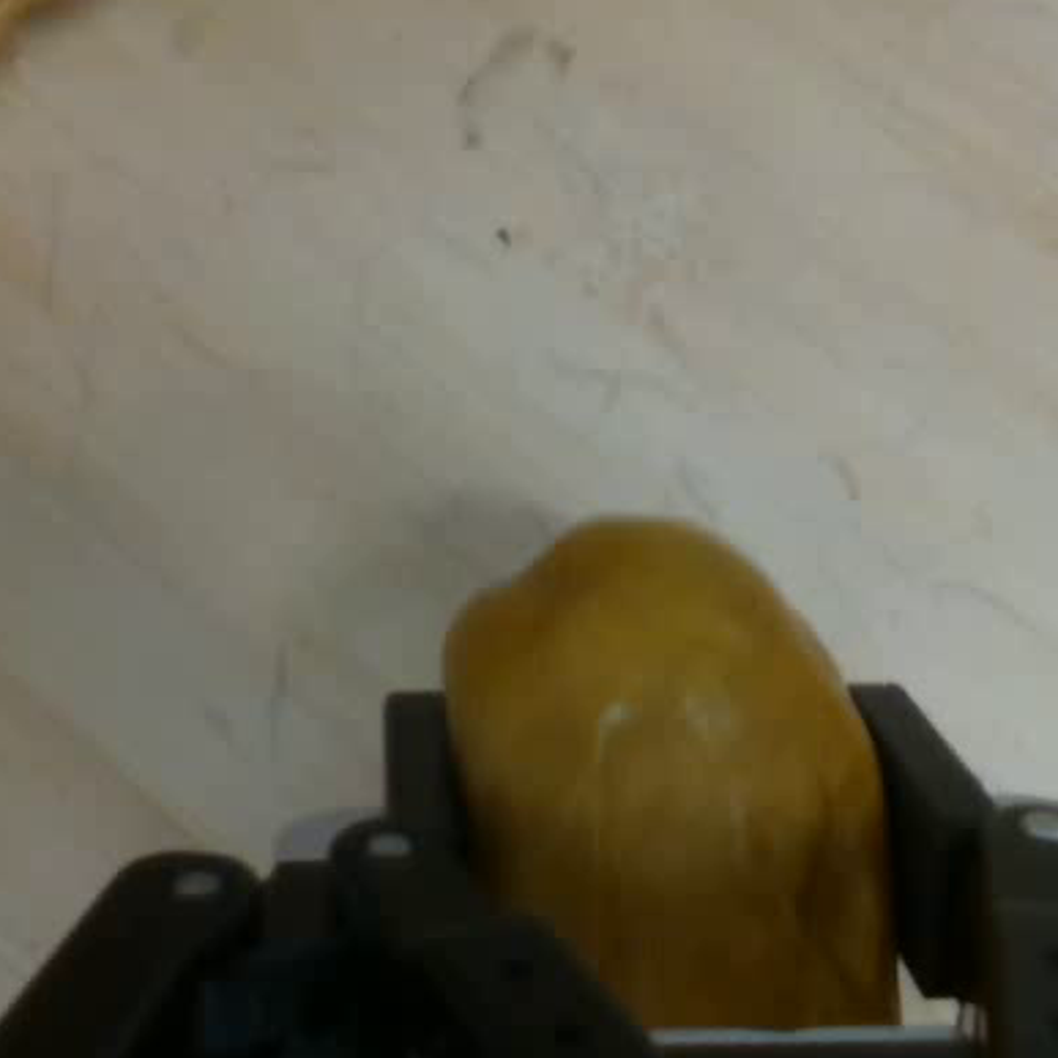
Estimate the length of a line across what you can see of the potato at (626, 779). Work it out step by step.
Actual size ≈ 4.0 cm
Endpoints: (469, 792), (875, 760)
Size in the image = sqrt((875 - 469)^2 + (792 - 760)^2) = 407 px
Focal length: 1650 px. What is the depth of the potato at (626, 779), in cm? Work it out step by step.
Depth = focal length * actual size / size in the image = 1650 * 4.0 / 407 = 16.2 cm
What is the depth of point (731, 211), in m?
0.23
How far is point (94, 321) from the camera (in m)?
0.22
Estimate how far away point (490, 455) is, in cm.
21.8
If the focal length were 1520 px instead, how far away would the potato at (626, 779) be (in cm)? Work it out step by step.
Depth = focal length * actual size / size in the image = 1520 * 4.0 / 407 = 14.9 cm
